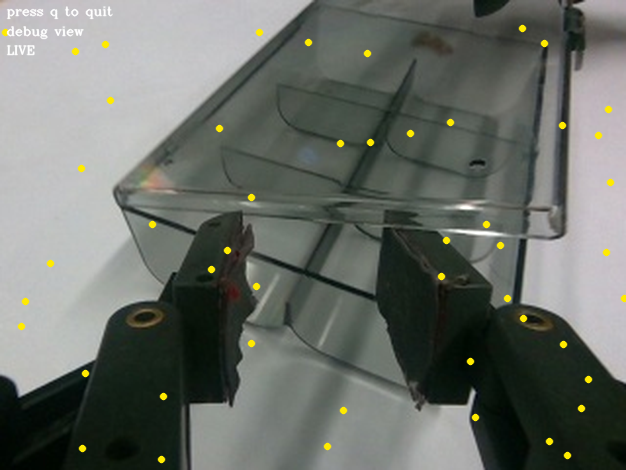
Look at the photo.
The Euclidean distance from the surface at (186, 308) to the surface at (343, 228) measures 11.6 centimeters.
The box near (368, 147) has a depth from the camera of 22.7 centimeters.
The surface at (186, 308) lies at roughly 7.2 centimeters from the camera.
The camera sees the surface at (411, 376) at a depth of 8.5 centimeters.
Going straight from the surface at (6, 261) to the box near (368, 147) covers 18.0 centimeters.
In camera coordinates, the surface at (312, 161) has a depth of 22.0 centimeters.
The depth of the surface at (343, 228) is 18.2 centimeters.
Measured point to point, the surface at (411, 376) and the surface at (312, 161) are 15.1 centimeters apart.
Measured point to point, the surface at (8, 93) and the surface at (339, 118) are 21.5 centimeters apart.
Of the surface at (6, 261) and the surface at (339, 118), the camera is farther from the surface at (339, 118).
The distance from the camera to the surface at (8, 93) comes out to 25.8 centimeters.
